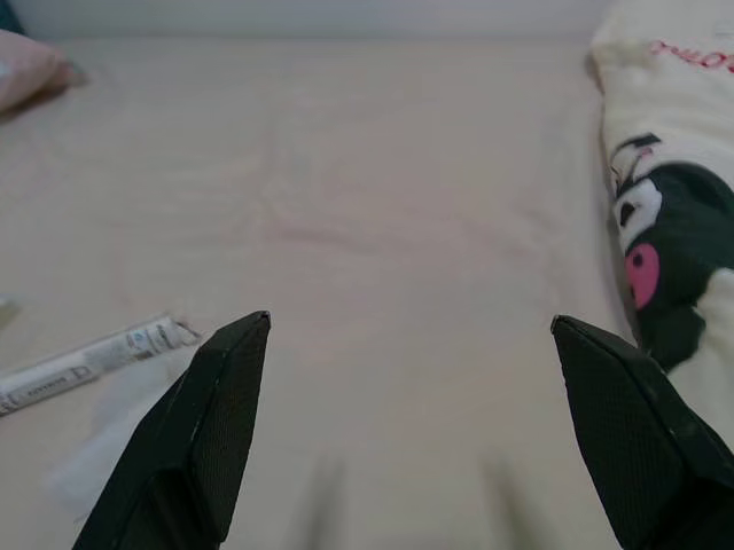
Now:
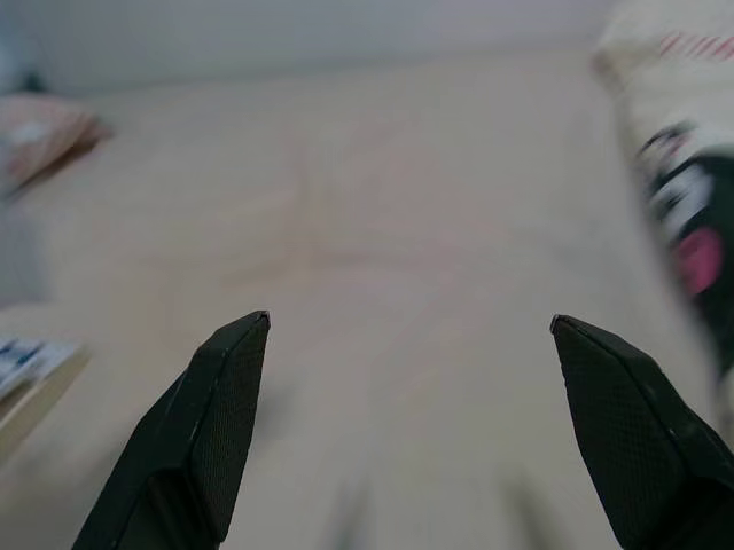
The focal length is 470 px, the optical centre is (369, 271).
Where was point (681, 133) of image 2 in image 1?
[648, 143]
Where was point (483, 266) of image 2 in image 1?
[435, 258]
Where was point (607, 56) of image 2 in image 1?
[594, 59]
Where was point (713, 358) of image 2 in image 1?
hidden
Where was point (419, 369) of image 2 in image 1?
[352, 357]
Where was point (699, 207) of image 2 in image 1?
[651, 220]
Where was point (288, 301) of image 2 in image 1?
[234, 275]
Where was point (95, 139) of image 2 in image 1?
[65, 85]
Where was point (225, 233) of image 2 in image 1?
[182, 197]
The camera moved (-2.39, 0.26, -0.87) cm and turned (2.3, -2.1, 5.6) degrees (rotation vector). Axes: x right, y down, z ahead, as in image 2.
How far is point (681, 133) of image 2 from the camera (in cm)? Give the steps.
In image 1: (648, 143)
Lens distortion: small
Without the rotation = (648, 143) rotated by (-2.3, 2.1, -5.6) degrees = (655, 133)
Shift in x = 655 − 681 = -26 px
Pixels from centre = 655 − 369 = 286 px
Depth = (focal length × move right − pixels from centre × move ahead) / shift = (470 × (-2.39) − 286 × (-0.87)) / (-26) = (-1123.3 − (-248.82)) / (-26) = -874.48 / (-26) = 33.6 cm
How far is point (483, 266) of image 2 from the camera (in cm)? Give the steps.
In image 1: (435, 258)
Lens distortion: small
Without the rotation = (435, 258) rotated by (-2.3, 2.1, -5.6) degrees = (452, 270)
Shift in x = 452 − 483 = -31 px
Pixels from centre = 452 − 369 = 83 px
Depth = (focal length × move right − pixels from centre × move ahead) / shift = (470 × (-2.39) − 83 × (-0.87)) / (-31) = (-1123.3 − (-72.21)) / (-31) = -1051.09 / (-31) = 33.9 cm
